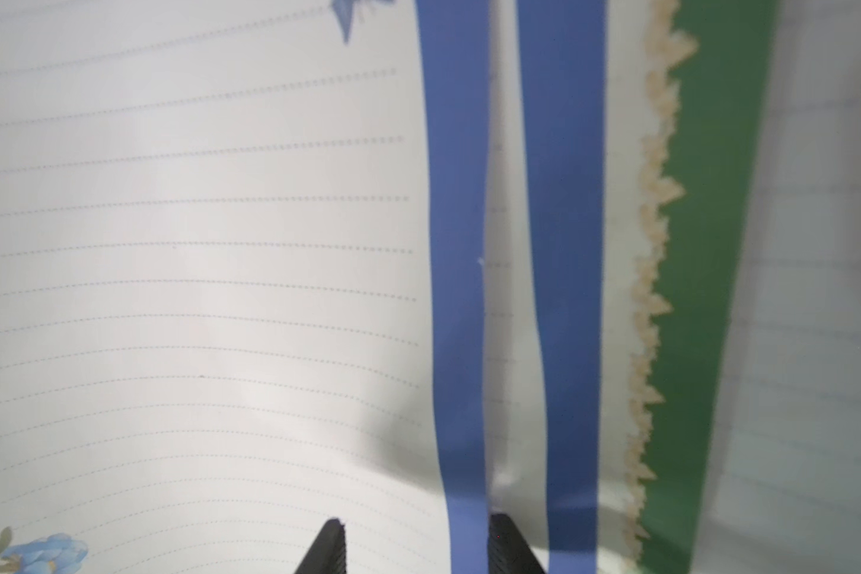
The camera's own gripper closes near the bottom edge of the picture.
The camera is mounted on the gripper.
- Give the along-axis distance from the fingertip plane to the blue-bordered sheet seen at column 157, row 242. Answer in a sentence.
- The along-axis distance from the fingertips to the blue-bordered sheet seen at column 157, row 242 works out to 0.028 meters.
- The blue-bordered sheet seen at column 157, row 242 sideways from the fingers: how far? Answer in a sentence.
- The left-right offset of the blue-bordered sheet seen at column 157, row 242 with respect to the end effector is 0.061 meters left.
